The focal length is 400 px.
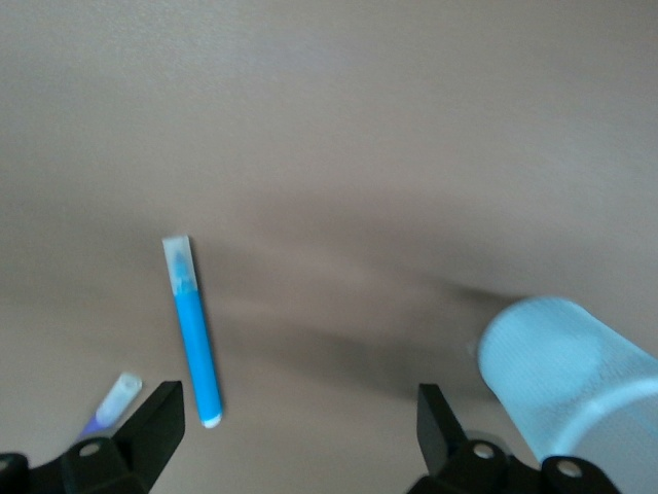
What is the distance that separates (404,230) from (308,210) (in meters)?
0.06

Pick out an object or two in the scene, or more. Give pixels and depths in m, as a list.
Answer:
- blue cup (560, 376): 0.191 m

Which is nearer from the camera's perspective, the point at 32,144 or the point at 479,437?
the point at 32,144

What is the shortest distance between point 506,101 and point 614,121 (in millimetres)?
64

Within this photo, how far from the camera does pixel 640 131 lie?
22.7 cm

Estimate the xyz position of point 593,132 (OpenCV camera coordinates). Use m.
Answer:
(0.152, -0.067, 0.228)

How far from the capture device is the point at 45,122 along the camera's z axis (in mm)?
229

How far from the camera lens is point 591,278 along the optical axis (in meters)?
0.25

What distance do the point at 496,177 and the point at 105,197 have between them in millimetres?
235

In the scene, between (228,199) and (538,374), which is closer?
(538,374)

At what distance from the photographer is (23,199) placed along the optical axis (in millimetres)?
241

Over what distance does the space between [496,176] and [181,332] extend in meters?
0.22

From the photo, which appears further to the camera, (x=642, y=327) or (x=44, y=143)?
(x=642, y=327)

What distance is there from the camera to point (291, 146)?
23.1cm

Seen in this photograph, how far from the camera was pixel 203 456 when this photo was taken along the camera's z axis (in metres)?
0.29

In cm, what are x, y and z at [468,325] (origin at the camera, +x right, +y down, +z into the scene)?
(8.9, 5.0, 26.0)

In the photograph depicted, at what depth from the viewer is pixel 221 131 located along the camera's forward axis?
22.9cm

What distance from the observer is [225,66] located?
22.0cm
